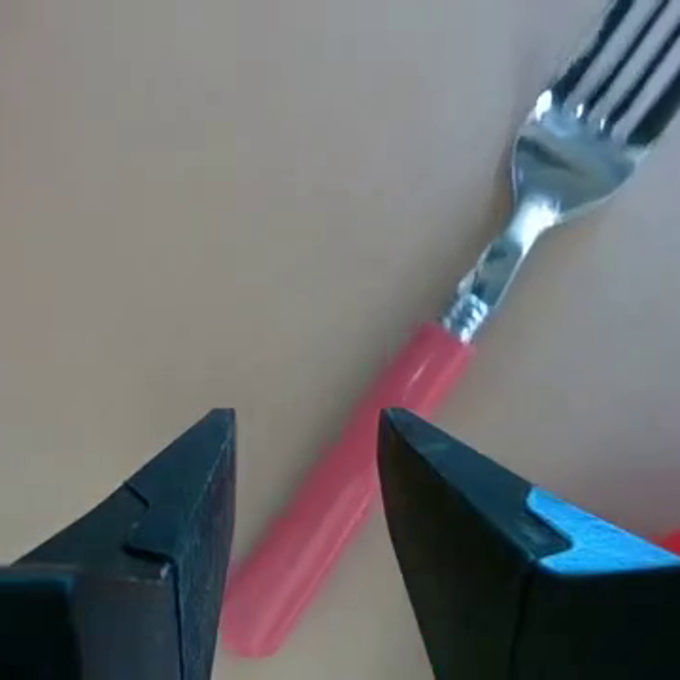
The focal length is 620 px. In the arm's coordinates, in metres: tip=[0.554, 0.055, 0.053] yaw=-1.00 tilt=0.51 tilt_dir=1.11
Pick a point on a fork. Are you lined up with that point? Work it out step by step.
Fork: at (412, 386)
Going straight down, the gripper lands at: (355, 427)
Error right in the picture: about 0.015 m
Error up in the picture: about 0.010 m
Picture right, in the arm's axes = (cos(yaw), sin(yaw)) = (cos(-1.00), sin(-1.00)) = (0.540, -0.841)
Picture up, in the arm's axes = (-sin(yaw), cos(yaw)) = (0.841, 0.540)
Move = error right * picture right + error up * picture up = 0.015 * (0.540, -0.841) + 0.010 * (0.841, 0.540) = (0.017, -0.007) m
Target = tip + move = (0.554, 0.055) + (0.017, -0.007) = (0.571, 0.048) m
Distance to move = sqrt(0.017^2 + (-0.007)^2) = 0.018 m
Lined up (within 0.02 m)? 0.018 < 0.02, so yes
